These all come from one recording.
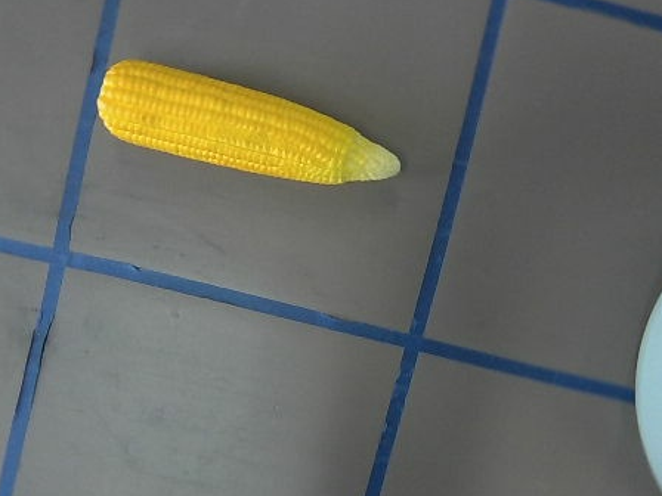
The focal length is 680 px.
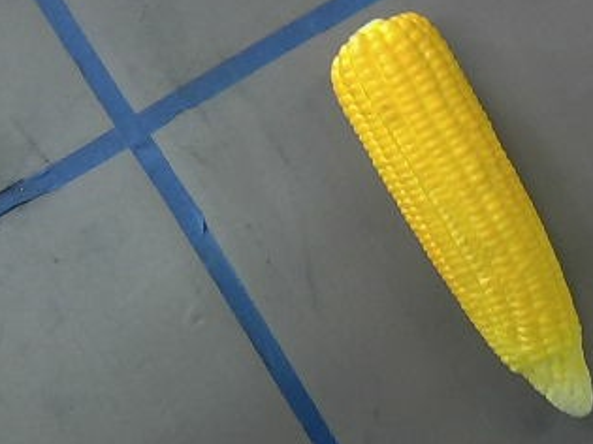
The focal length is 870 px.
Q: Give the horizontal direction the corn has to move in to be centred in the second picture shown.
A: left
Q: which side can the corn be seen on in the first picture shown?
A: left
